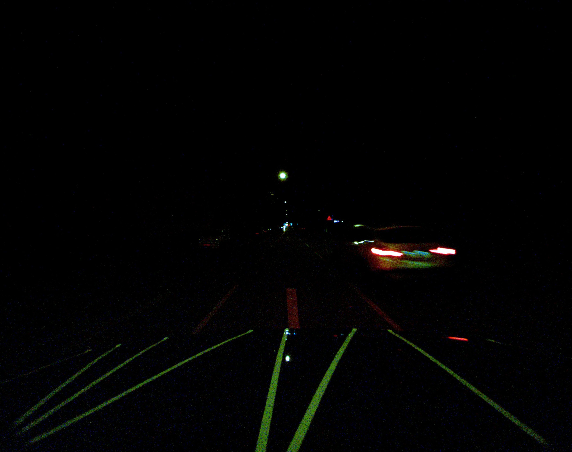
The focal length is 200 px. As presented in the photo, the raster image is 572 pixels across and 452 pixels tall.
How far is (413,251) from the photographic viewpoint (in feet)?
11.0

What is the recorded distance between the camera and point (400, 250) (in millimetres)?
3543

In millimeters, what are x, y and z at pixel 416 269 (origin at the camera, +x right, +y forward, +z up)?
(2062, 3208, -656)

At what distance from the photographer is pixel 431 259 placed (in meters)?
3.20

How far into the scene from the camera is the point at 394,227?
12617mm

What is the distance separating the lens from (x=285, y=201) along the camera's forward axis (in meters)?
54.6

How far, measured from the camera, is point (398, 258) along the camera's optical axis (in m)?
3.46

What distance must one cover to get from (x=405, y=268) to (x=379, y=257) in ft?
2.36

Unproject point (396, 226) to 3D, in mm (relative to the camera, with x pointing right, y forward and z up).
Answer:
(6736, 12384, 86)

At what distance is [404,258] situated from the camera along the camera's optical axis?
11.1 ft

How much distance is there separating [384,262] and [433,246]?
2.84ft

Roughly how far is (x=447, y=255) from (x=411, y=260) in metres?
0.59

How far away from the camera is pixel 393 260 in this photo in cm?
356

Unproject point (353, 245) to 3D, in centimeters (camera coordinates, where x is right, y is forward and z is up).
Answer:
(190, 577, -50)

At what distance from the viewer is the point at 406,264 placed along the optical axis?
3.38 metres
